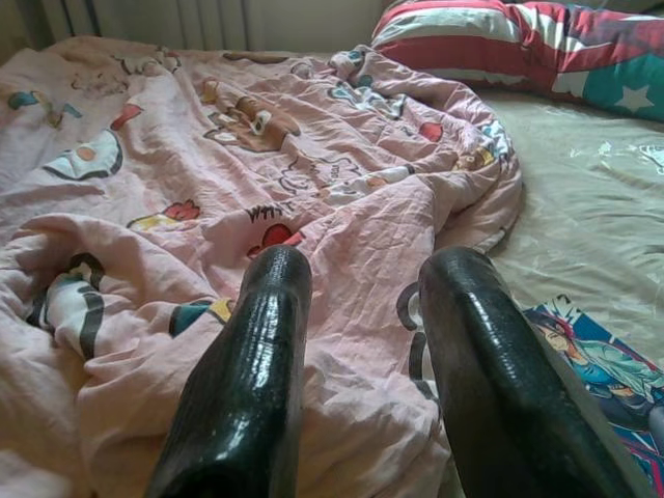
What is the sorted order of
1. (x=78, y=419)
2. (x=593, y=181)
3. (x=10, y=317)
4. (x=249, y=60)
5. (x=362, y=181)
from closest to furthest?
(x=78, y=419) → (x=10, y=317) → (x=362, y=181) → (x=593, y=181) → (x=249, y=60)

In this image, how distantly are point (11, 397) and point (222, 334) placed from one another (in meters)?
0.23

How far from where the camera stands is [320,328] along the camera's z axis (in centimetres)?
34.4

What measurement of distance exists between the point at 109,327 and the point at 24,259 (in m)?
0.10

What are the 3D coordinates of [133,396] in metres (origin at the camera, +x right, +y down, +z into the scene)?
(-0.098, 0.072, 0.199)

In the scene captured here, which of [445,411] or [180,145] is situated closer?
[445,411]

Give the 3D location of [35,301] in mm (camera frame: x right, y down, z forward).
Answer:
(-202, 36, 277)

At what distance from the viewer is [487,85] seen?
100.1 centimetres

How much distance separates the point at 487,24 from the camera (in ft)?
3.07

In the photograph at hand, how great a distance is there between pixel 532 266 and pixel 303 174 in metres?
0.33

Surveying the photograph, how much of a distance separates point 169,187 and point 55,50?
2.317 feet

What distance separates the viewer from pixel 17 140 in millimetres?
586

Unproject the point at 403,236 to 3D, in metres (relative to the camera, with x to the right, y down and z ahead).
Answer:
(0.064, -0.012, 0.389)

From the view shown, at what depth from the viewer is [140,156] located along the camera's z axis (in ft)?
1.96

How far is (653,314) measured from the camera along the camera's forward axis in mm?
422

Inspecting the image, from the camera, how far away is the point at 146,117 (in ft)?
2.19

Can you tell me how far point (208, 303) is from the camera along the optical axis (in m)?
0.26

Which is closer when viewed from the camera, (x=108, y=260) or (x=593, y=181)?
(x=108, y=260)

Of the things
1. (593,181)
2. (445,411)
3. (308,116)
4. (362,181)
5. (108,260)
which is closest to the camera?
(445,411)

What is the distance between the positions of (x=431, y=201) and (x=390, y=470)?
275mm

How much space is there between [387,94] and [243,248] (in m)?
0.64

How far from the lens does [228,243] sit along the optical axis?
39.7 cm

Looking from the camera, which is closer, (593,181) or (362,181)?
(362,181)
